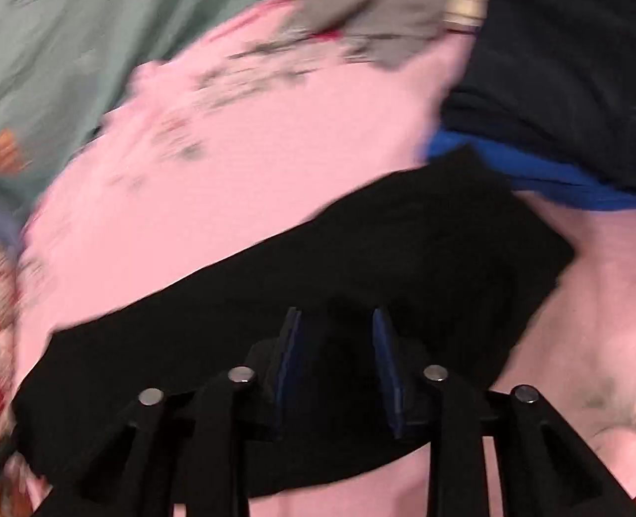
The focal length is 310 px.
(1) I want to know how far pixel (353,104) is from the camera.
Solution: 253 millimetres from the camera.
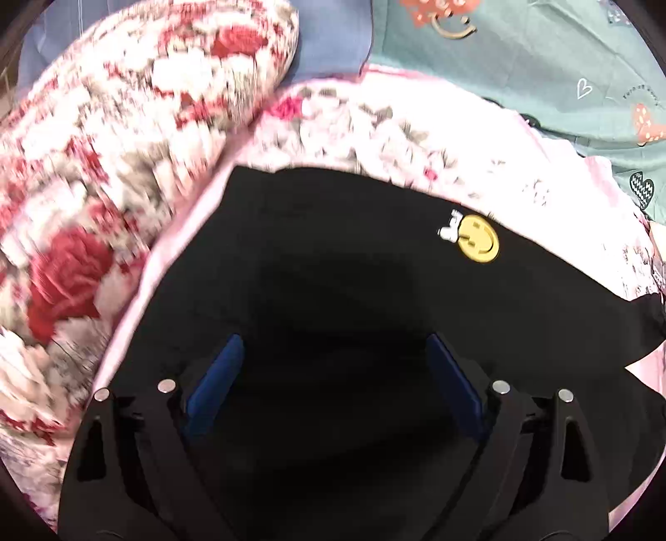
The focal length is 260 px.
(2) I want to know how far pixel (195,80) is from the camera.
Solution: 160 millimetres from the camera.
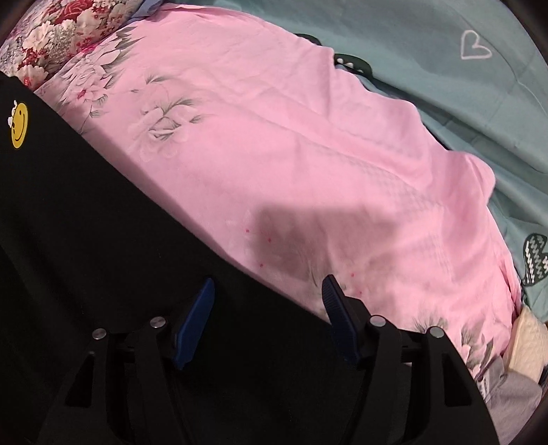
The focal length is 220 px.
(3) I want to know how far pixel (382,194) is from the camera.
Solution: 156 millimetres from the camera.
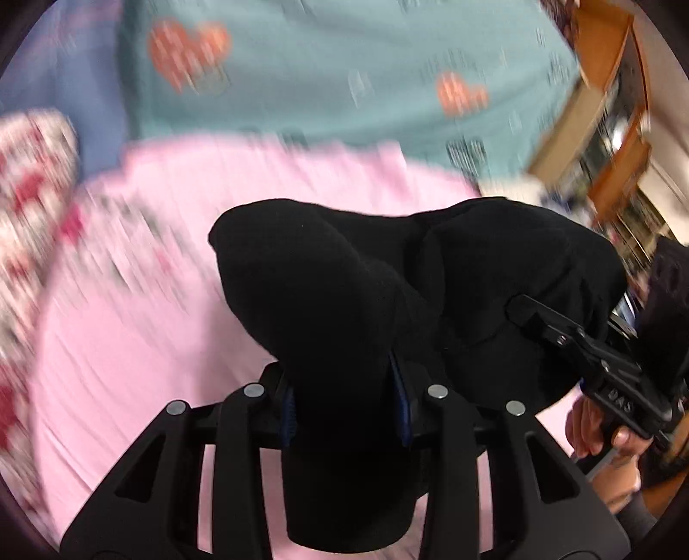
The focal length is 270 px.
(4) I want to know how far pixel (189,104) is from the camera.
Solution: 356 millimetres from the camera.
